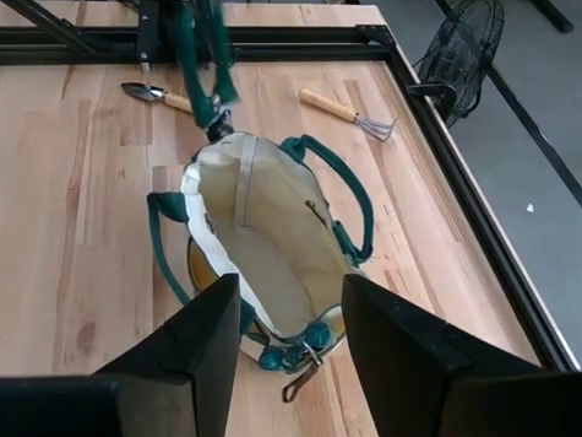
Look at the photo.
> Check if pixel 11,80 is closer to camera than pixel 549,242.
Yes
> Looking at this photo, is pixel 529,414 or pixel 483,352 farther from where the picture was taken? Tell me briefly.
I'd go with pixel 483,352.
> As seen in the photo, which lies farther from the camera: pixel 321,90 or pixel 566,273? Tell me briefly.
Pixel 566,273 is deeper.
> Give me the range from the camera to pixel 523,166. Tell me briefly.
Roughly 192.3 cm.
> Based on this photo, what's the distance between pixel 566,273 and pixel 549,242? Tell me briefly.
It's about 13.7 cm.
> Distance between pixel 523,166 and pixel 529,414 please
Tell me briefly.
About 216.7 cm.
